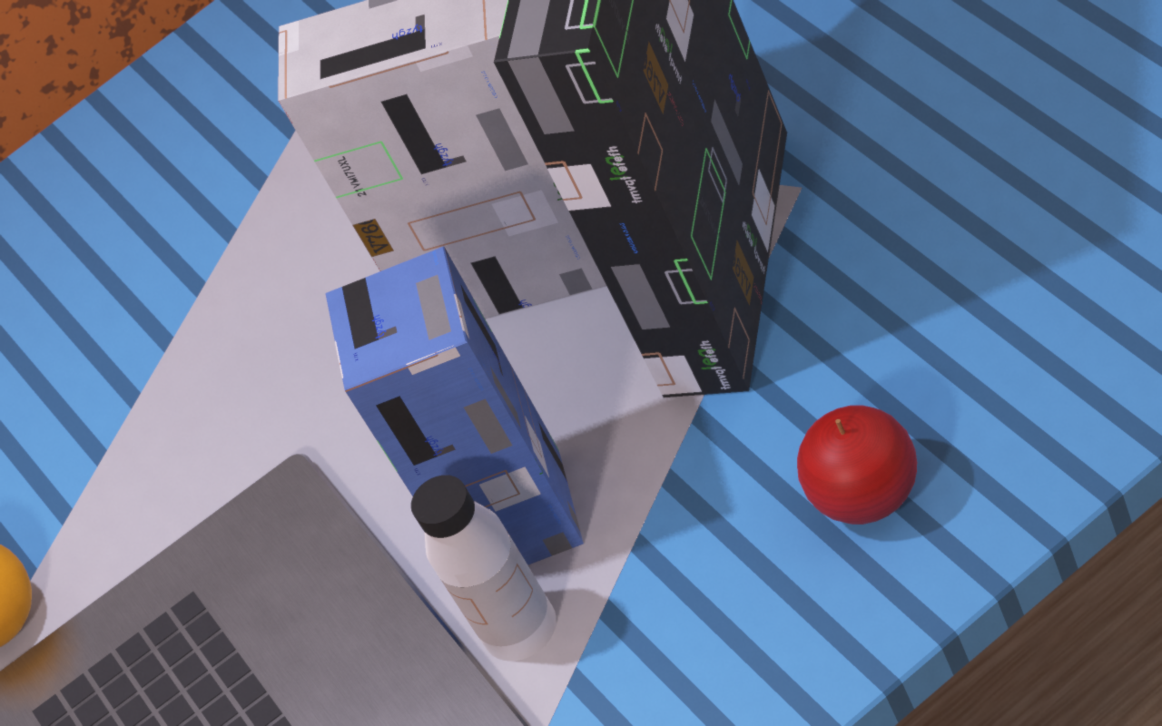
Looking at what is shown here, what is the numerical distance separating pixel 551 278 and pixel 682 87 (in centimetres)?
19.0

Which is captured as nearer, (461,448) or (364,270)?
(461,448)

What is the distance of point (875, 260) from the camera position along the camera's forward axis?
64.08 inches

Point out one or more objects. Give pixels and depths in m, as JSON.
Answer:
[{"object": "box", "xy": [431, 146], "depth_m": 1.587}]

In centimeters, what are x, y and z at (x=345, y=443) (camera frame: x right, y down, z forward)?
(-13.7, 4.7, 167.4)

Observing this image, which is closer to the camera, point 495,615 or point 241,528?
point 495,615

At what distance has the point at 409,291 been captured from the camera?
57.91 inches

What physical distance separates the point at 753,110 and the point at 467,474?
0.955 feet

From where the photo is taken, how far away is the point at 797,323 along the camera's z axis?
161.8 centimetres

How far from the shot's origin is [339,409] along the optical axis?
1.692 metres

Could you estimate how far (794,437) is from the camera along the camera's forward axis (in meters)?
1.569

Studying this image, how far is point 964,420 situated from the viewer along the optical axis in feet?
5.047

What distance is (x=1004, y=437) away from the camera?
1.523 metres

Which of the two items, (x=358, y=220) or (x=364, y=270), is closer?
(x=358, y=220)

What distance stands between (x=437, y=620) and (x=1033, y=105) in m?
0.456

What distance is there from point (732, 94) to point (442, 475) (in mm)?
294

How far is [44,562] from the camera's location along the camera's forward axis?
1.694 m

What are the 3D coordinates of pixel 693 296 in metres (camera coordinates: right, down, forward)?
(0.060, -0.036, 1.537)
